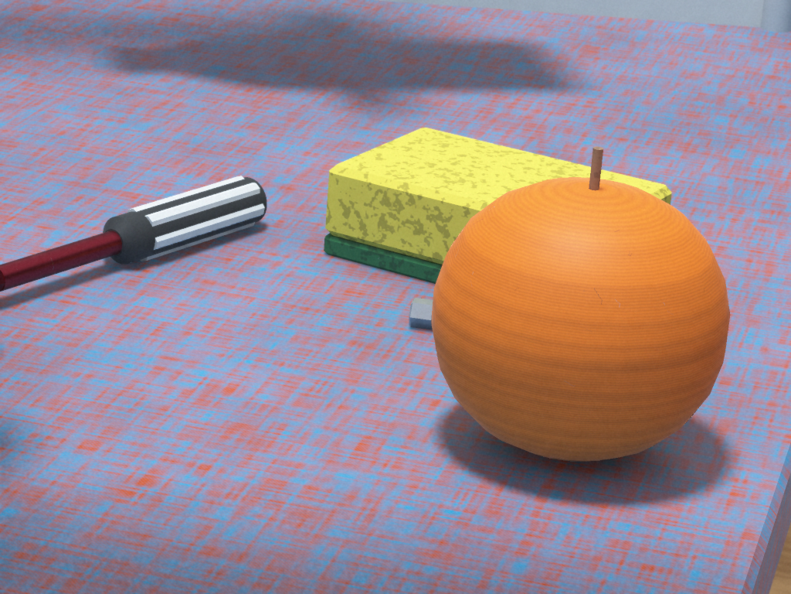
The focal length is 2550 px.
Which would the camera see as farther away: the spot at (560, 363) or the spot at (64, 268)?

spot at (64, 268)

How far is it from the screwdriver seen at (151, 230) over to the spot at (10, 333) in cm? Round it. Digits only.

7

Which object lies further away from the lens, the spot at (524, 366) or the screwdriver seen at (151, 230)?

screwdriver seen at (151, 230)

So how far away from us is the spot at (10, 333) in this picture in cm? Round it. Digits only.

68

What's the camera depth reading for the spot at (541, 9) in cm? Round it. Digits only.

105

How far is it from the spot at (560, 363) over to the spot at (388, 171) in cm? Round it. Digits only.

17

